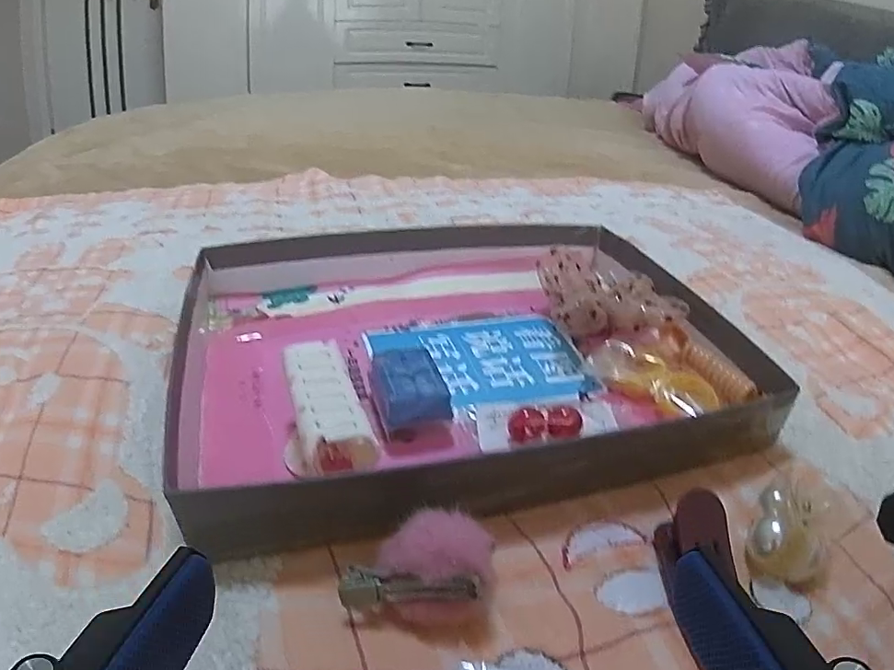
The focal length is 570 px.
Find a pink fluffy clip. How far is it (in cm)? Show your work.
Position in the image: (433, 575)
Edge pixels: (377, 555), (495, 583)
Apparent size = sqrt((495 - 377)^2 + (583 - 555)^2) = 121 px
Physical size ≈ 3.9 cm
Depth = focal length * physical size / apparent size = 570 * 3.9 / 121 = 18.4 cm
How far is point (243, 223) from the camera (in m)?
0.474
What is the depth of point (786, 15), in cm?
134.0
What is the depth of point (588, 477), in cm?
23.4
